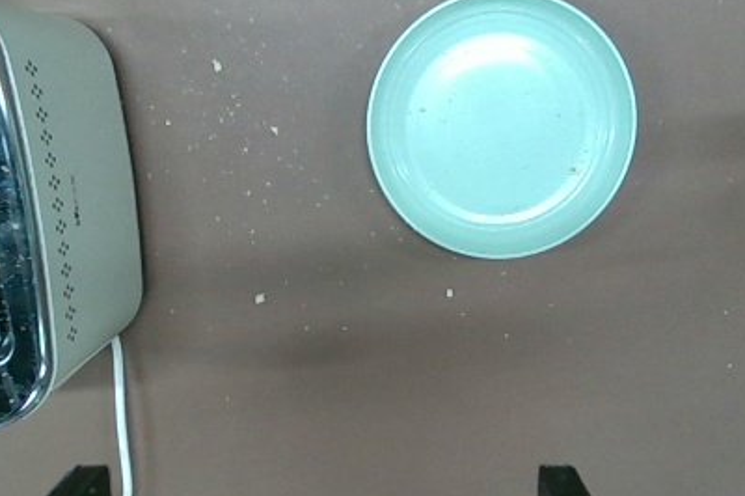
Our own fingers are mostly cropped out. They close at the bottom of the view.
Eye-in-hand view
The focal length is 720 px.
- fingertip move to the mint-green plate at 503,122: 109 mm right / 93 mm up / 394 mm forward
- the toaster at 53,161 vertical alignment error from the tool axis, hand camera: 67 mm up
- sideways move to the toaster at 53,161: 175 mm left
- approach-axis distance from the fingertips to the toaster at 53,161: 259 mm
